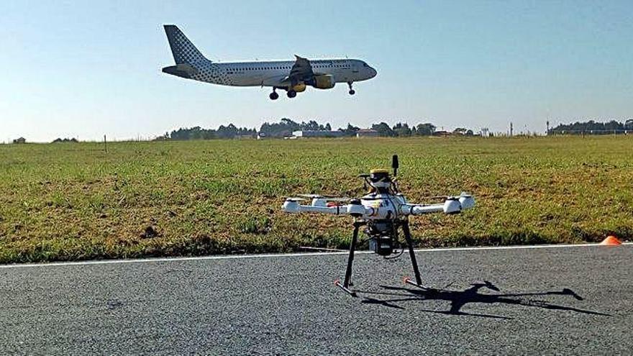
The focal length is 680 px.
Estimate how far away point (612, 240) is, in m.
7.898
